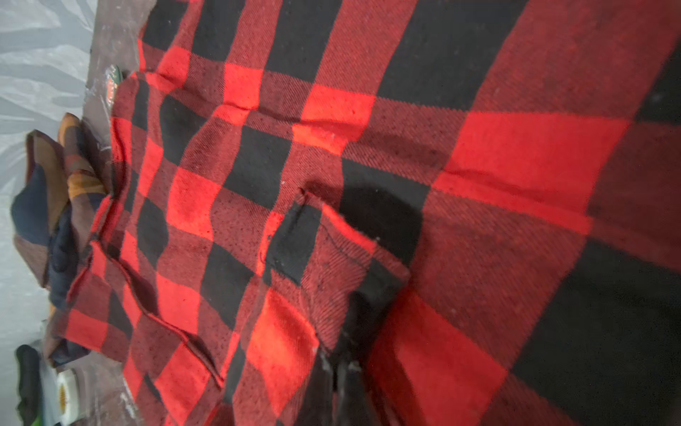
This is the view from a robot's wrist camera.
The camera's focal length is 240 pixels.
Q1. What's the depth to pixel (x=186, y=89)? Report lengths in millimetres. Answer in a sentence.
A1. The distance between the lens and pixel (x=186, y=89) is 178 millimeters.

Q2. How much depth separates pixel (x=329, y=100) from pixel (x=244, y=233)? Report lengths in millimetres. Answer in a sentence.
A2. Measured from the camera, pixel (x=244, y=233) sits behind pixel (x=329, y=100) by 25 millimeters.

Q3. Compute the norm of the vector from pixel (x=329, y=100) to pixel (x=244, y=233). Report lengths in millimetres. Answer in a sentence.
A3. The distance of pixel (x=329, y=100) from pixel (x=244, y=233) is about 85 millimeters.

Q4. Which of these two is further from the camera: pixel (x=214, y=383), pixel (x=385, y=21)? Answer in a sentence.
A4. Comparing pixel (x=214, y=383) with pixel (x=385, y=21), the object at greater depth is pixel (x=214, y=383).

Q5. depth from camera for pixel (x=181, y=129)
Report lengths in millimetres. Answer in a sentence.
A5. Pixel (x=181, y=129) lies at roughly 165 millimeters from the camera.

Q6. Tell me how far into the scene pixel (x=507, y=164) sits, measured from the camera. Report lengths in millimetres. Answer in a sentence.
A6. The depth of pixel (x=507, y=164) is 75 millimeters.

